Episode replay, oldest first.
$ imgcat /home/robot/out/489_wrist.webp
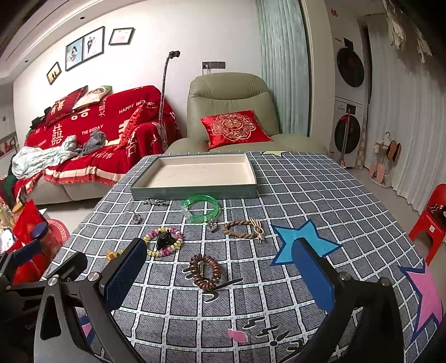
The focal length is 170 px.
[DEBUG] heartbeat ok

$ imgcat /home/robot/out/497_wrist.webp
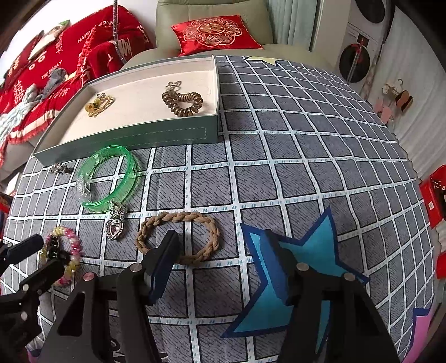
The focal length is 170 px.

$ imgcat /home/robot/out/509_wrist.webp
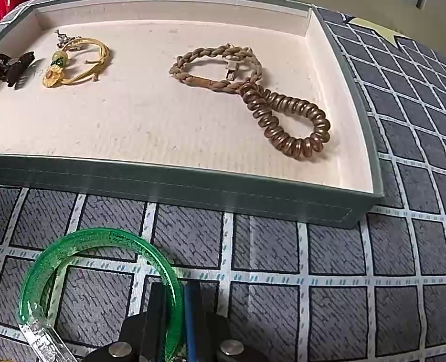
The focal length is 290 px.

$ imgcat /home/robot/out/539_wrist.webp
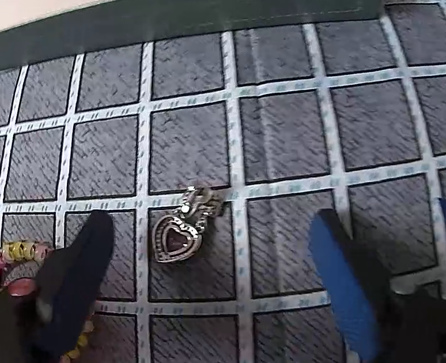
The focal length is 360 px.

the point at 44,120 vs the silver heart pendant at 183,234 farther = point at 44,120
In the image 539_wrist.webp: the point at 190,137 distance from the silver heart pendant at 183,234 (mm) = 41
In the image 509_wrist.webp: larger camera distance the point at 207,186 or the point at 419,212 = point at 419,212
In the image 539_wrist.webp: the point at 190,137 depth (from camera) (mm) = 146
